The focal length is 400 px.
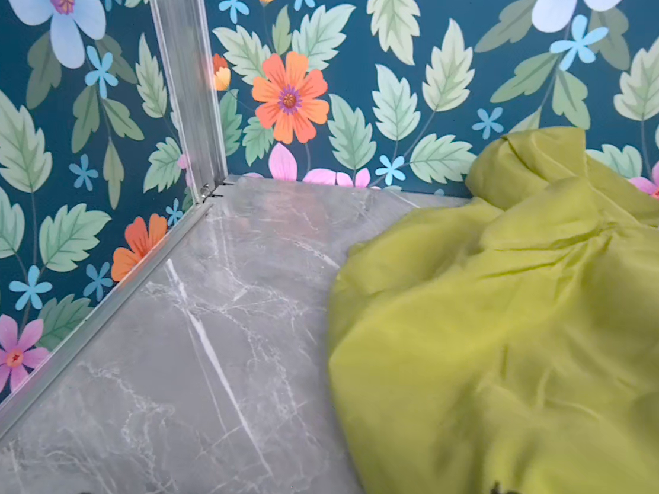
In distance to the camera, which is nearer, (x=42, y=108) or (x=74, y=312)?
(x=42, y=108)

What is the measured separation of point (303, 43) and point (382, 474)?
389 millimetres

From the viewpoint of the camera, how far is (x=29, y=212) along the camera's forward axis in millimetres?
291

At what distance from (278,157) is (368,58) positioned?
0.473 ft

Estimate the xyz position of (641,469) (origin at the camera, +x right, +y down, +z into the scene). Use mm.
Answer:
(98, 66, 126)

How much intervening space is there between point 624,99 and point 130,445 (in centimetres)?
46.7

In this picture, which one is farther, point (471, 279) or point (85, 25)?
point (85, 25)

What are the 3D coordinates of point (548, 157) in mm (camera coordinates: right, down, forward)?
(170, -63, 333)

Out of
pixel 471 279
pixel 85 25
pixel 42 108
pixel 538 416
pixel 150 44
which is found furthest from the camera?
pixel 150 44

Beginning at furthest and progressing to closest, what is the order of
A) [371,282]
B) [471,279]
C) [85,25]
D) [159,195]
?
[159,195] > [85,25] > [371,282] > [471,279]

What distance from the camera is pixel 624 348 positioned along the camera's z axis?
166 millimetres

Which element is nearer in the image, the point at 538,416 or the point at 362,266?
the point at 538,416

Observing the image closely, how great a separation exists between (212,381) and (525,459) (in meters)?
0.168

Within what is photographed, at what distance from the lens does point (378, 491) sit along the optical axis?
152 millimetres

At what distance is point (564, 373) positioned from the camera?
169mm

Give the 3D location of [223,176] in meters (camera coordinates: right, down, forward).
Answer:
(-0.139, -0.082, 0.514)

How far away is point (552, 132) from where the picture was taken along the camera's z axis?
13.53 inches

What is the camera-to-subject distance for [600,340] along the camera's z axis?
0.177 metres

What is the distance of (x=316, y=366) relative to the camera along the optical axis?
241 millimetres

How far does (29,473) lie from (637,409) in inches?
10.63

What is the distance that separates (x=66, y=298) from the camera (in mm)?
328

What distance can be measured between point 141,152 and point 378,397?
0.352m

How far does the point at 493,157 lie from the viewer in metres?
0.342
